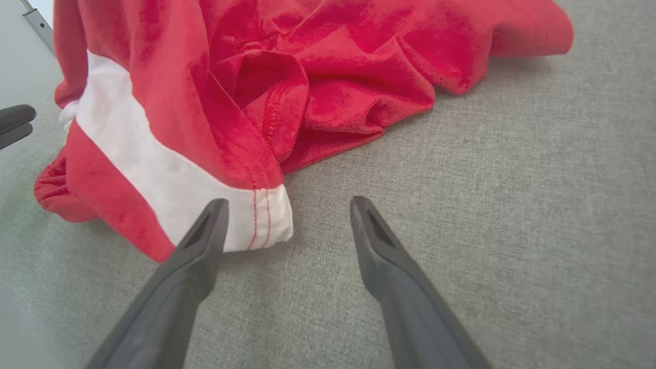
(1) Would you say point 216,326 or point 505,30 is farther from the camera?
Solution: point 505,30
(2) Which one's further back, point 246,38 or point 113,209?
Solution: point 246,38
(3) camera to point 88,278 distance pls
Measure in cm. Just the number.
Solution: 15.6
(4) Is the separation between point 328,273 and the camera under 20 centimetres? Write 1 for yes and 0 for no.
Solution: 1
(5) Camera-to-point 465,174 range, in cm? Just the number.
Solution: 13.3
